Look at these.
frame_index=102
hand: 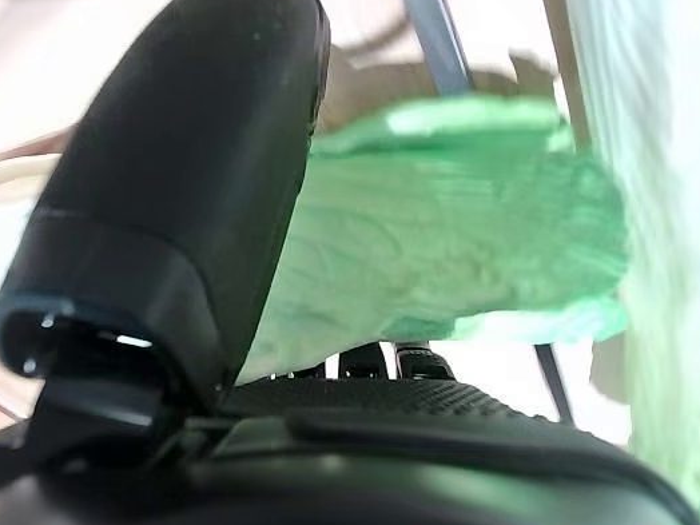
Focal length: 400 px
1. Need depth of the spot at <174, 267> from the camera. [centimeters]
4.8
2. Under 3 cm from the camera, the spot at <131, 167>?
No.
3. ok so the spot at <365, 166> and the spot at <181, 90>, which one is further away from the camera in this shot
spot at <365, 166>
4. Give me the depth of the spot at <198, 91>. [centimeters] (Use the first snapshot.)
5.8
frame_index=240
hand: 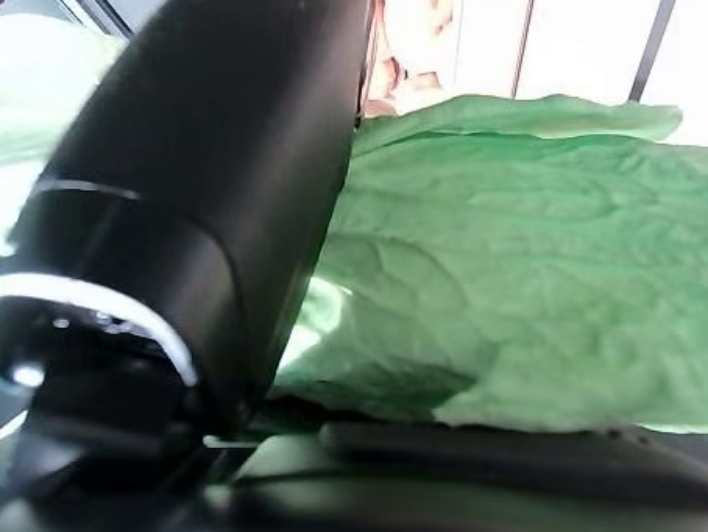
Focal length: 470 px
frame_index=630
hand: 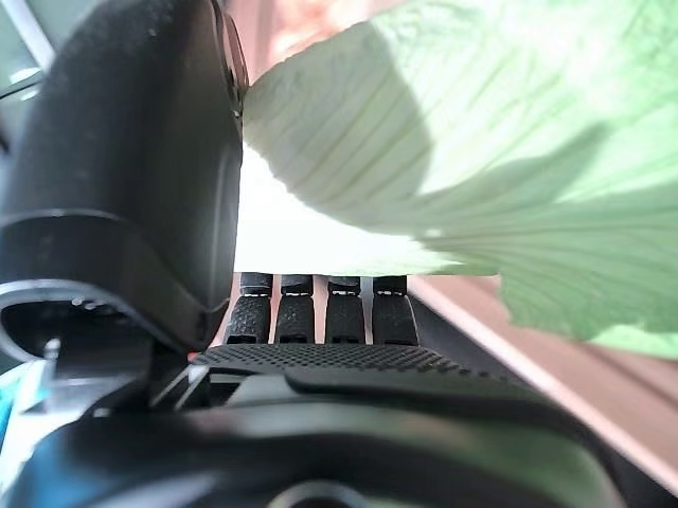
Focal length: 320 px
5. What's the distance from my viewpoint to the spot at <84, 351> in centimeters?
4.4
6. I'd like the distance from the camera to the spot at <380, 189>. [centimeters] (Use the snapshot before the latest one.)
8.7
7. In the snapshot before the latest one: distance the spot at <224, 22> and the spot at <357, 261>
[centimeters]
4.1
